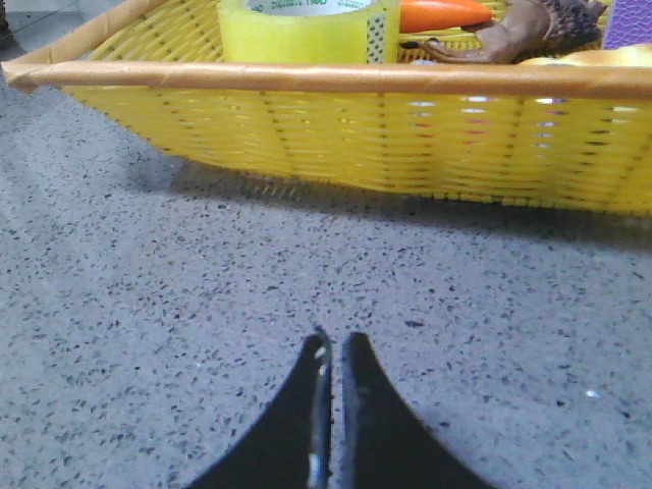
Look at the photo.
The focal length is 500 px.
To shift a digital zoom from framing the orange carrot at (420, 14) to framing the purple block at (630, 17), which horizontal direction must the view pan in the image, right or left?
Right.
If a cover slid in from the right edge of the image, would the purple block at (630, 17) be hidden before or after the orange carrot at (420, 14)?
Before.
